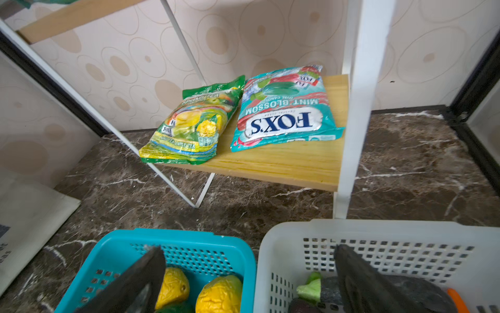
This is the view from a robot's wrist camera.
Question: How much should the claw move across and up or down to aim at the teal basket at (209, 256)?
Answer: 5.6cm left and 14.3cm down

Question: Ignoring left-right and up-down, how far ahead of the fingers along the gripper's axis is the teal basket at (209, 256)?
Answer: around 10.0cm

